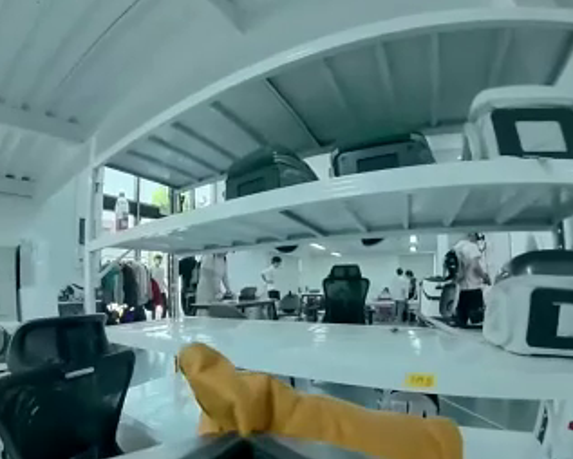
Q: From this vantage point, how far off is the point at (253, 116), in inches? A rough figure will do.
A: 41 in
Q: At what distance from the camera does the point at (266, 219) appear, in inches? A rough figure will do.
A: 36 in
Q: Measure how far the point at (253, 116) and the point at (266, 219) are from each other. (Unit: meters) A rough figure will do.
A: 0.43 m
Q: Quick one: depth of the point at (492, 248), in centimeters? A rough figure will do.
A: 309 cm
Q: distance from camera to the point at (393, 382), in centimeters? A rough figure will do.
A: 50 cm
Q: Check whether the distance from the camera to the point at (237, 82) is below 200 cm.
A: yep
